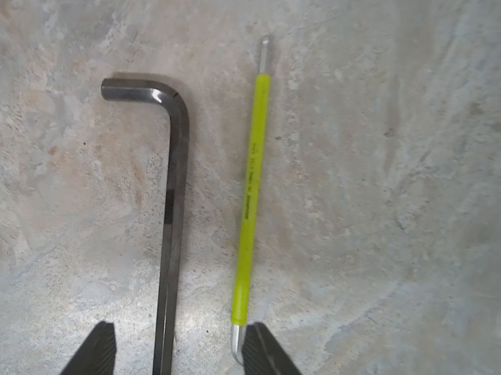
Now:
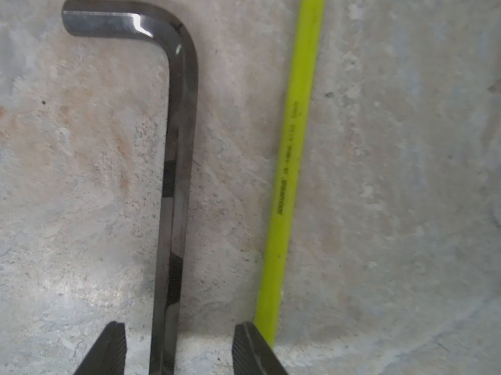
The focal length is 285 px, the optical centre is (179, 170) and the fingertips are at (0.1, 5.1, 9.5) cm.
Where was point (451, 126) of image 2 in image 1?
[362, 159]
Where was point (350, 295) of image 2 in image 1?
[301, 280]
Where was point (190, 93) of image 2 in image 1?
[184, 138]
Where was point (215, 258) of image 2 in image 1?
[203, 253]
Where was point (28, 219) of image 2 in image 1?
[69, 225]
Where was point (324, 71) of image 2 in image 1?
[274, 123]
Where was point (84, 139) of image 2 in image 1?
[111, 168]
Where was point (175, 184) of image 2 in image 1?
[173, 207]
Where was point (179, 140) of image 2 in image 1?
[177, 169]
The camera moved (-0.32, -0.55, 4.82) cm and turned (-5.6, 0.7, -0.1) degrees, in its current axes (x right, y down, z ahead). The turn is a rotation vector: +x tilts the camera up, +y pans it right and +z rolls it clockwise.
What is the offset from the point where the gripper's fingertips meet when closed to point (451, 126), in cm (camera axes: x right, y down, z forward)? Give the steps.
In image 1: (362, 159)
Lens distortion: small
Without the rotation = (362, 159) rotated by (5.6, -0.7, 0.1) degrees = (359, 131)
Parallax in x = 359 - 451 = -92 px
Pixels from centre = 359 - 179 = 180 px
Depth = (focal length * move right - pixels from centre * move ahead) / parallax = (285 * (-0.32) - 180 * 4.82) / (-92) = (-91.2 - 867.6) / (-92) = -958.8 / (-92) = 10.4 cm
Right of the camera = (x - centre x) * depth / focal length = (451 - 179) * 10.4 / 285 = 9.9 cm
Down from the camera = (y - centre y) * depth / focal length = (126 - 170) * 10.4 / 285 = -1.6 cm
Offset = (right, down, depth) - fingertips = (9.9, -1.6, 10.4) - (0.1, 5.1, 9.5) = (9.8, -6.7, 0.9) cm
Between the fingers? no
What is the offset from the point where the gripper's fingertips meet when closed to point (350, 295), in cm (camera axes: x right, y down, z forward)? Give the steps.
In image 1: (301, 280)
Lens distortion: small
Without the rotation = (301, 280) rotated by (5.6, -0.7, 0.1) degrees = (293, 249)
Parallax in x = 293 - 350 = -57 px
Pixels from centre = 293 - 179 = 114 px
Depth = (focal length * move right - pixels from centre * move ahead) / parallax = (285 * (-0.32) - 114 * 4.82) / (-57) = (-91.2 - 549.48) / (-57) = -640.68 / (-57) = 11.2 cm
Right of the camera ≈ 6.7 cm
Down from the camera ≈ 4.6 cm
Offset = (right, down, depth) - fingertips = (6.7, 4.6, 11.2) - (0.1, 5.1, 9.5) = (6.6, -0.5, 1.7) cm
Between the fingers? no
